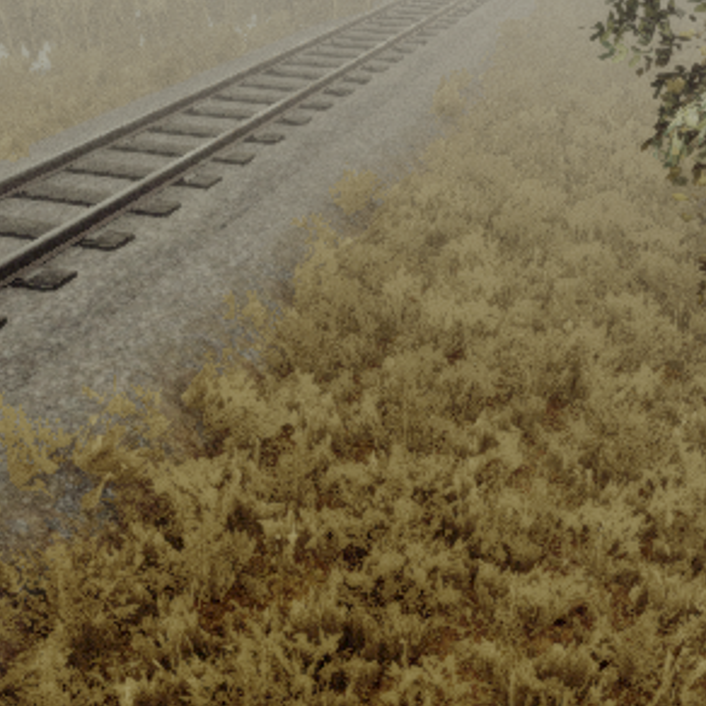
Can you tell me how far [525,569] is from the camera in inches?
203

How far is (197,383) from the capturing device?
6373 millimetres

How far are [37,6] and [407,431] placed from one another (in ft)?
58.7

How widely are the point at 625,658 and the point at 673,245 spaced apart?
6275 millimetres

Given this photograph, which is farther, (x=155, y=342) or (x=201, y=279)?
(x=201, y=279)

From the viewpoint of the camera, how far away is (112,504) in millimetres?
5443

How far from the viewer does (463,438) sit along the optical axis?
6.14 metres

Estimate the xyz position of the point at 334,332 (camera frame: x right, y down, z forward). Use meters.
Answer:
(-0.16, -0.14, 7.05)

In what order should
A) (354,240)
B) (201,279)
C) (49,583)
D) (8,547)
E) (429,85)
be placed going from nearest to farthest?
1. (49,583)
2. (8,547)
3. (201,279)
4. (354,240)
5. (429,85)

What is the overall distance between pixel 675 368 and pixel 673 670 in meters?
4.08

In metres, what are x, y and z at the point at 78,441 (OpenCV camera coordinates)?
(-1.93, 0.65, 5.48)

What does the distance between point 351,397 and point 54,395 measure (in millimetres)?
2533

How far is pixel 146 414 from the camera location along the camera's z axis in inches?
243

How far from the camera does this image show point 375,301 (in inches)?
329

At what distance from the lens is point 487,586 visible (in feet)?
16.0

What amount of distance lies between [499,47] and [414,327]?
513 inches

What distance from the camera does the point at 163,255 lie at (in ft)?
27.9

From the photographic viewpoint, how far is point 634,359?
24.1 feet

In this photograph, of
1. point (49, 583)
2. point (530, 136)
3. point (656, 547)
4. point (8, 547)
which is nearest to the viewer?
point (49, 583)

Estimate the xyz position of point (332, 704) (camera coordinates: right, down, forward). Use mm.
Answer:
(-117, 1962, 4035)

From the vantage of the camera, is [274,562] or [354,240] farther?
[354,240]

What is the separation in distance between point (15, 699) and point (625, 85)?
1652 centimetres

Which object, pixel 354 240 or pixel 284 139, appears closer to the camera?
pixel 354 240
